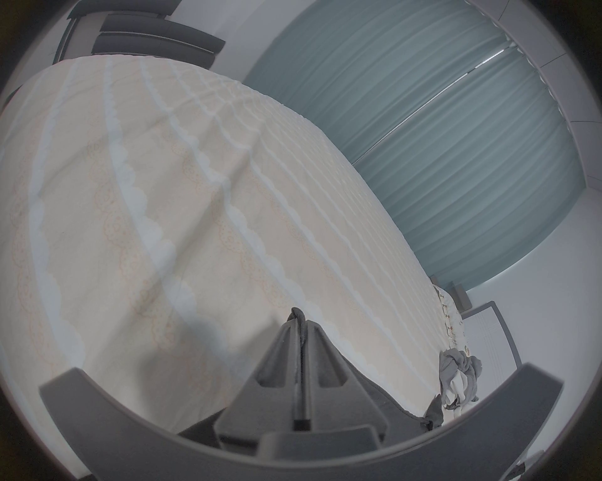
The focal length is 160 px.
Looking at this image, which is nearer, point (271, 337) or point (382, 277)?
point (271, 337)

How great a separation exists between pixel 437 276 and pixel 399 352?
163.5 centimetres

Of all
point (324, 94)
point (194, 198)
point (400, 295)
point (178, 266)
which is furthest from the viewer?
point (324, 94)

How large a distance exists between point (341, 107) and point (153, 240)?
5.339ft

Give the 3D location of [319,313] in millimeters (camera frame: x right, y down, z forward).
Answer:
(18, 71, 150)

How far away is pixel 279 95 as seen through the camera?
52.23 inches

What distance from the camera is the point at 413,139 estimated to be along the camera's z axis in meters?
1.003

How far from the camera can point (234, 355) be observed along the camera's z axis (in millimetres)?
85

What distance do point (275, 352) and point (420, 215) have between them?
1569mm

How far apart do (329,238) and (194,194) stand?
0.180 m

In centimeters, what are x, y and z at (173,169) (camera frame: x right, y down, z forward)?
(-11.1, -6.2, 11.4)

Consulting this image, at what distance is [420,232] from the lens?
1.248 meters

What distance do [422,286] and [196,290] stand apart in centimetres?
87.0

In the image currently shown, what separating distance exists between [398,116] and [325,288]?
4.992ft

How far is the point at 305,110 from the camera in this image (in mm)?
1283

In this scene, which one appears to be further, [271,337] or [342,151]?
[342,151]

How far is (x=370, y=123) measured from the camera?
43.20 inches

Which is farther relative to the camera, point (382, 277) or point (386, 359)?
point (382, 277)

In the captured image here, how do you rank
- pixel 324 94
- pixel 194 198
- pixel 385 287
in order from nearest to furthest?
1. pixel 194 198
2. pixel 385 287
3. pixel 324 94

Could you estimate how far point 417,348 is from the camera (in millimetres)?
274

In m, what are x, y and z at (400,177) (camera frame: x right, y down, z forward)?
(0.832, -0.525, 1.166)

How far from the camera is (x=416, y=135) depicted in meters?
0.975

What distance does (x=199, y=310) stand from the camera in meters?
0.086
